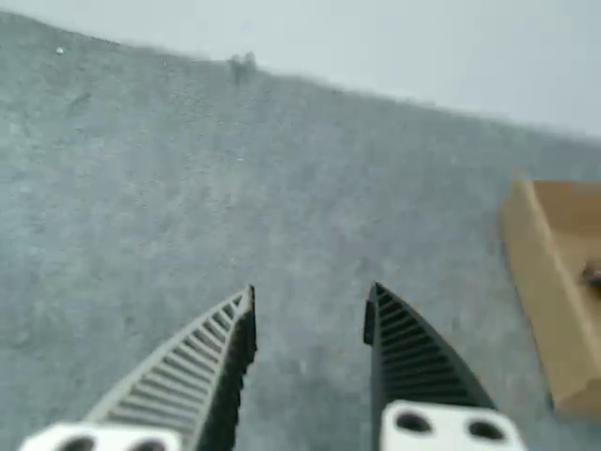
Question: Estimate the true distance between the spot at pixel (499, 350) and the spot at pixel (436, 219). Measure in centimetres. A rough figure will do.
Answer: It comes to 11 cm.

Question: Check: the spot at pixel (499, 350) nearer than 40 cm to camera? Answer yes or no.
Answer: yes

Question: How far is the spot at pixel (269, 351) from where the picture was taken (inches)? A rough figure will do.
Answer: Around 9 in.

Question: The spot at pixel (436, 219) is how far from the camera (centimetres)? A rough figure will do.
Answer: The spot at pixel (436, 219) sits about 31 cm away.

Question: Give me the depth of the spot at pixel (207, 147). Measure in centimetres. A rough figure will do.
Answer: Its depth is about 33 cm.

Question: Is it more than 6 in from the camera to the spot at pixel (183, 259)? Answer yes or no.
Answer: yes

